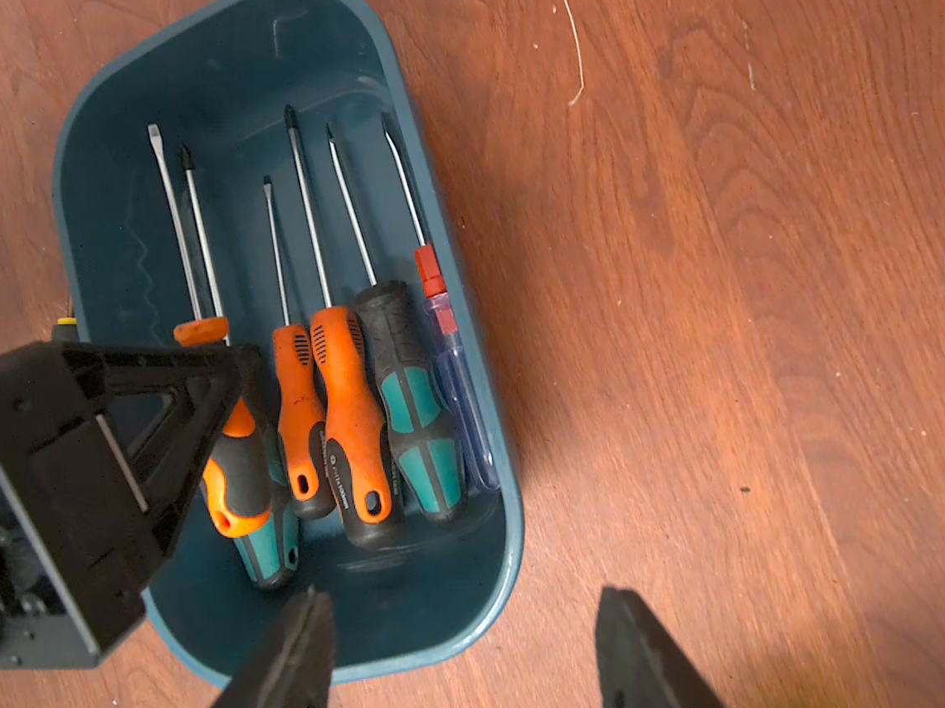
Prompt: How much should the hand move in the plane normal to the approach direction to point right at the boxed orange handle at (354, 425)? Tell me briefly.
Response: Move 5.4 cm left and 6.2 cm down.

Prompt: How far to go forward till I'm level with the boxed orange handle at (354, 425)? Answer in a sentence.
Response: Along where the gripper points, the separation between its tips and the boxed orange handle at (354, 425) is 13.4 cm.

